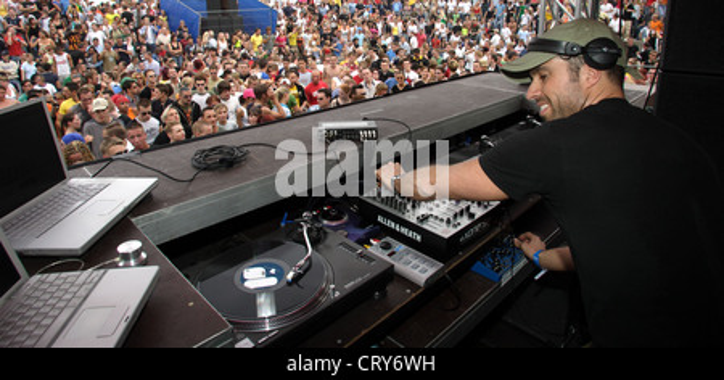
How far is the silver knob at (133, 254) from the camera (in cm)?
114.0
